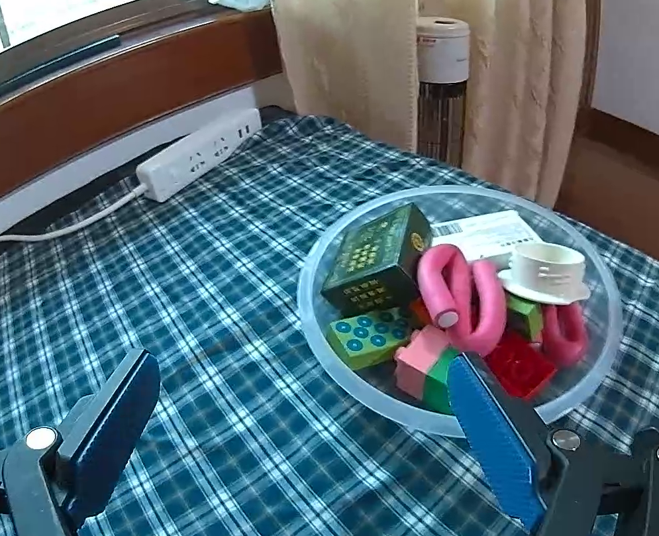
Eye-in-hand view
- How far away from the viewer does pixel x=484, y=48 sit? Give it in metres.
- Somewhere near 0.745 m.
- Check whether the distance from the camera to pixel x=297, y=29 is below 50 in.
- yes
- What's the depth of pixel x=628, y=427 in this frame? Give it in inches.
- Somewhere near 7.5 in.
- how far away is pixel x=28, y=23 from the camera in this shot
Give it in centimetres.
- The depth is 41.3 cm.
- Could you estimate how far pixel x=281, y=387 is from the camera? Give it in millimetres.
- 250 mm, roughly.
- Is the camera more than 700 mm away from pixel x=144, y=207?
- no
